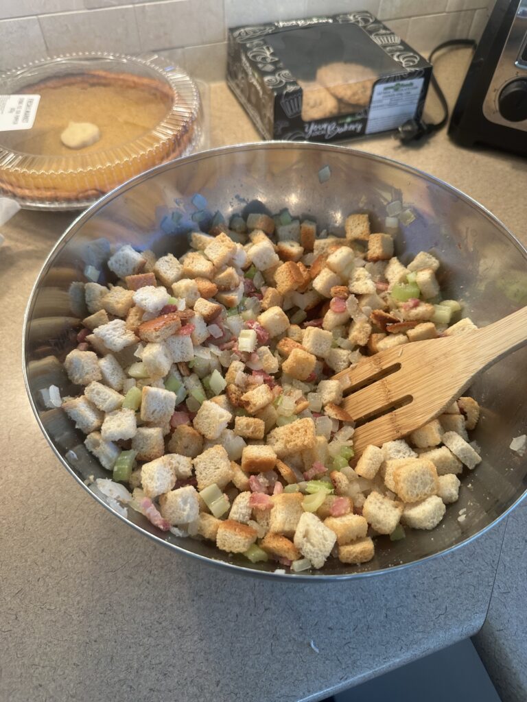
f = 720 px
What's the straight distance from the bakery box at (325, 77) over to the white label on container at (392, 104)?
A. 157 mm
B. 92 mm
B
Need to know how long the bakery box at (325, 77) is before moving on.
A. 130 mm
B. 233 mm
B
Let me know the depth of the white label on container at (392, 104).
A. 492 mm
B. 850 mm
B
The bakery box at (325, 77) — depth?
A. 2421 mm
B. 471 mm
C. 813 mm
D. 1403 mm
C
